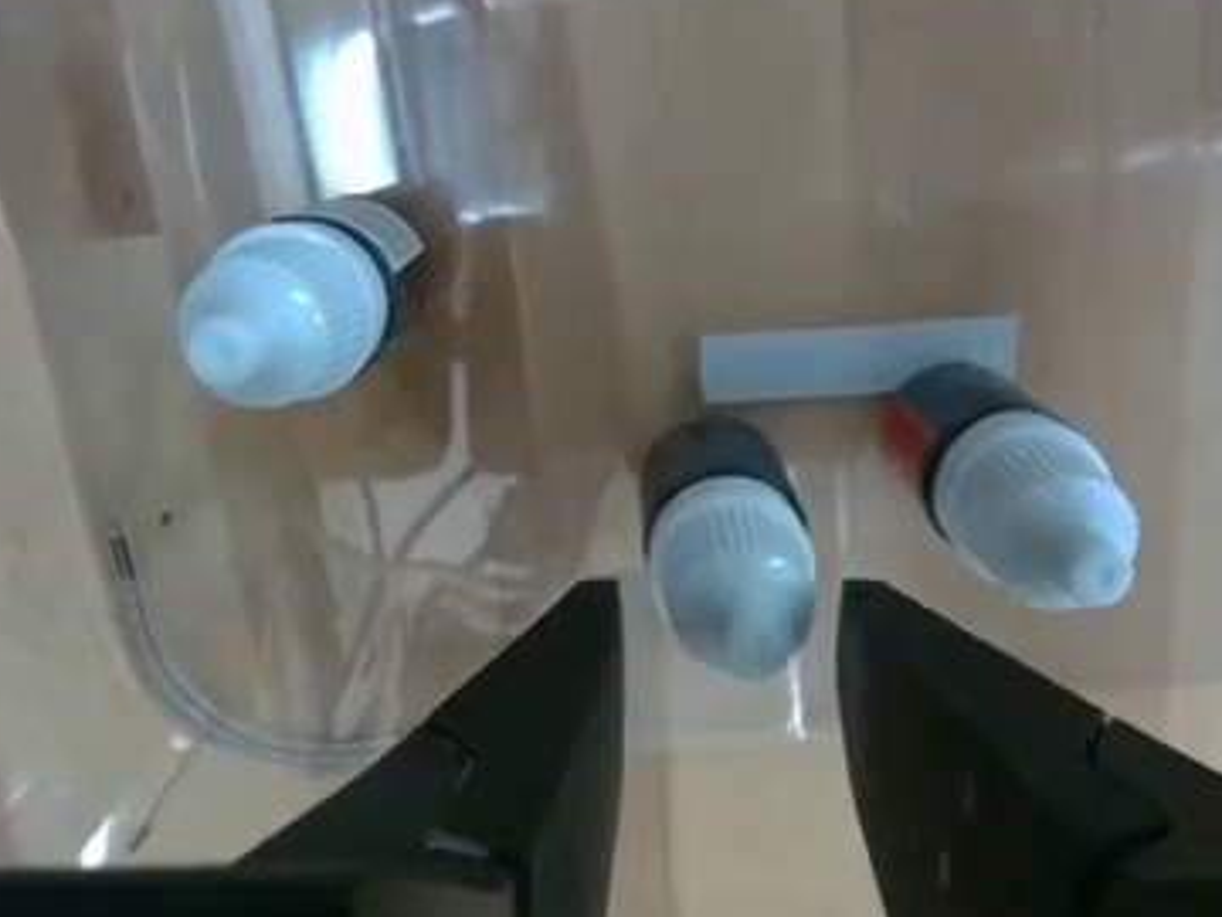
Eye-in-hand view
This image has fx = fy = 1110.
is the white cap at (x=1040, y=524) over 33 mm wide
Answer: no
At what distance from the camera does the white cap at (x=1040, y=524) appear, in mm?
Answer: Maybe 107 mm.
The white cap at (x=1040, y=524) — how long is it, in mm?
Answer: Approximately 23 mm.
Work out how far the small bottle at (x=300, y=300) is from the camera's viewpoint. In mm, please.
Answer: Around 100 mm.
